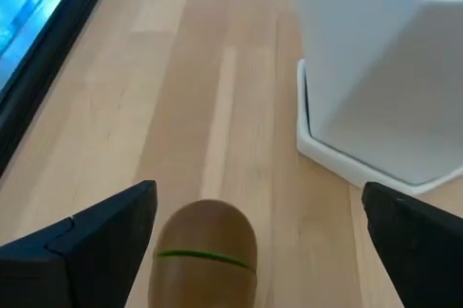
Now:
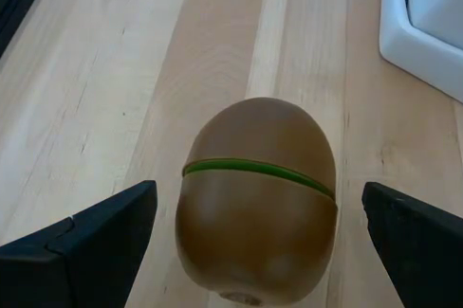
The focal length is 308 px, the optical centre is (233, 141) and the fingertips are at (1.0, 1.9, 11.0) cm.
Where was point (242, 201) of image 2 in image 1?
[191, 274]
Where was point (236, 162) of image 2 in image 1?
[187, 248]
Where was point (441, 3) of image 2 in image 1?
[324, 125]
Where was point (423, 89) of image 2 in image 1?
[329, 176]
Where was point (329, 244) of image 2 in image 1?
[251, 306]
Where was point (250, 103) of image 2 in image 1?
[199, 204]
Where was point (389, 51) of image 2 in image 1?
[302, 149]
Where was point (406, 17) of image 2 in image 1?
[307, 130]
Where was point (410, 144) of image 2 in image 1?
[318, 219]
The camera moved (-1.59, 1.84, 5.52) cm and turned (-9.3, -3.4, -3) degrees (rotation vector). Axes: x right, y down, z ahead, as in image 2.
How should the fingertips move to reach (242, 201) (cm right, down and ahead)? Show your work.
Match in image 1: (191, 274)
Lens distortion: small
Corrected for the turn = (191, 274) rotated by (9.3, 3.4, 3) degrees = (206, 216)
Shift in x = 206 - 242 = -36 px
Pixels from centre = 206 - 233 = -27 px
Depth = (focal length * move right - pixels from centre * move ahead) / shift = (308 * (-1.59) - (-27) * 5.52) / (-36) = (-489.72 - (-149.04)) / (-36) = -340.68 / (-36) = 9.5 cm
Right of the camera = (x - centre x) * depth / focal length = (242 - 233) * 9.5 / 308 = 0.3 cm
Down from the camera = (y - centre y) * depth / focal length = (201 - 141) * 9.5 / 308 = 1.9 cm
Offset = (right, down, depth) - fingertips = (0.3, 1.9, 9.5) - (1.0, 1.9, 11.0) = (-0.7, 0.0, -1.5) cm
Between the fingers? yes
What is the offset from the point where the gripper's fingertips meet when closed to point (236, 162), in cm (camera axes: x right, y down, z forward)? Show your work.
Match in image 1: (187, 248)
Lens distortion: small
Corrected for the turn = (187, 248) rotated by (9.3, 3.4, 3) degrees = (203, 192)
Shift in x = 203 - 236 = -33 px
Pixels from centre = 203 - 233 = -30 px
Depth = (focal length * move right - pixels from centre * move ahead) / shift = (308 * (-1.59) - (-30) * 5.52) / (-33) = (-489.72 - (-165.6)) / (-33) = -324.12 / (-33) = 9.8 cm
Right of the camera = (x - centre x) * depth / focal length = (236 - 233) * 9.8 / 308 = 0.1 cm
Down from the camera = (y - centre y) * depth / focal length = (162 - 141) * 9.8 / 308 = 0.7 cm
Offset = (right, down, depth) - fingertips = (0.1, 0.7, 9.8) - (1.0, 1.9, 11.0) = (-0.9, -1.2, -1.2) cm
Between the fingers? maybe
